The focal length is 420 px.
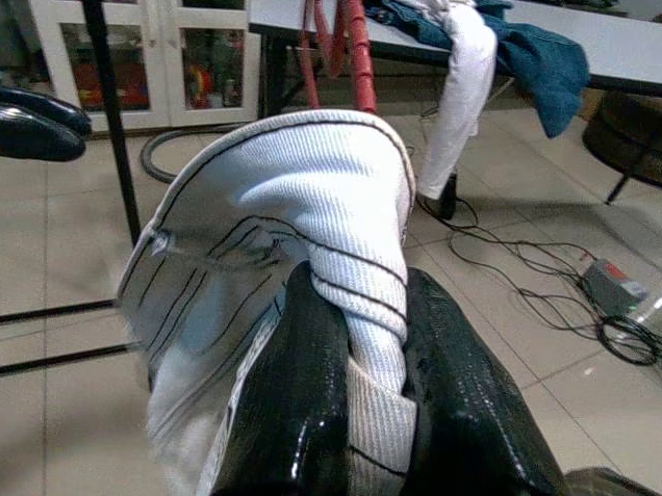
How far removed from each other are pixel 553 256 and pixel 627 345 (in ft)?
1.125

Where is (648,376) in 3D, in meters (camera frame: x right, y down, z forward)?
(0.817, 0.332, 1.085)

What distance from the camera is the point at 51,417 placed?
0.878 m

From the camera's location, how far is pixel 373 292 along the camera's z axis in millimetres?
65

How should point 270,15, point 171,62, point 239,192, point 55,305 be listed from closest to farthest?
point 239,192, point 270,15, point 55,305, point 171,62

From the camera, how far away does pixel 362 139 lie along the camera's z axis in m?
0.073

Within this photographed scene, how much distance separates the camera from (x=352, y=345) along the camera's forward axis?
6.5 cm

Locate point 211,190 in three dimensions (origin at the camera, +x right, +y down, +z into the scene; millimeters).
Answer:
(-27, -13, 96)

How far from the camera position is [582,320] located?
119.3 cm

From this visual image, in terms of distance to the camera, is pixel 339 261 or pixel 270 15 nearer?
pixel 339 261

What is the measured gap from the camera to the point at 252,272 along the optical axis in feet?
0.380

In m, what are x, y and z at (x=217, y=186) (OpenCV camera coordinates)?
(-0.026, -0.014, 0.095)

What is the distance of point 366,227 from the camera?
0.224 ft

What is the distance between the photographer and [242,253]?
0.367ft

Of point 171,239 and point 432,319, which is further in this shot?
point 171,239

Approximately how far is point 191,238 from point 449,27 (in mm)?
751

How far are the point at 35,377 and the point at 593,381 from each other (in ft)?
4.313

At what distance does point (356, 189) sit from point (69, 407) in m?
1.053

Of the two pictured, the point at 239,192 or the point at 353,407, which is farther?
the point at 239,192

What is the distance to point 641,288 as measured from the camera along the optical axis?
1172mm

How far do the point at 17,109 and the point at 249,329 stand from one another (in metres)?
0.235

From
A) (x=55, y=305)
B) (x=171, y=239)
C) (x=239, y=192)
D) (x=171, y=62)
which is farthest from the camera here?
(x=171, y=62)
